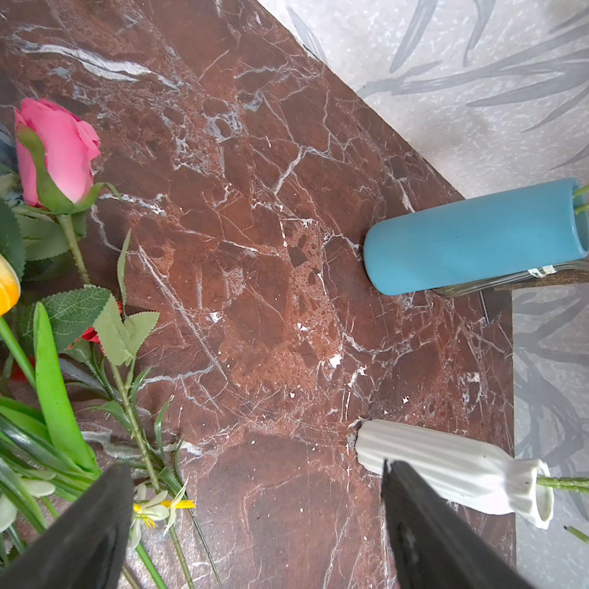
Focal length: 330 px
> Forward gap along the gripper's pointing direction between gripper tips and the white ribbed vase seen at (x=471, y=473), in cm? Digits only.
13.9
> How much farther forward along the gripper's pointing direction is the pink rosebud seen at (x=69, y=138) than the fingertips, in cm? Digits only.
14.3
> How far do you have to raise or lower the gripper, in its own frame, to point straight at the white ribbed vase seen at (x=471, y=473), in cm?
19.0 down
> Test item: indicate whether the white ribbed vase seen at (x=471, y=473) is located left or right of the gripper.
right
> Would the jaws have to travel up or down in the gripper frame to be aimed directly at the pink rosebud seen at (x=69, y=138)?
up
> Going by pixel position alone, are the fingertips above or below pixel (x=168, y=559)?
above
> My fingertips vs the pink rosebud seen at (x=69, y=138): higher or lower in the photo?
lower
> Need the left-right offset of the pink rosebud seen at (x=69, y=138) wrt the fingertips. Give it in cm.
10.8 left
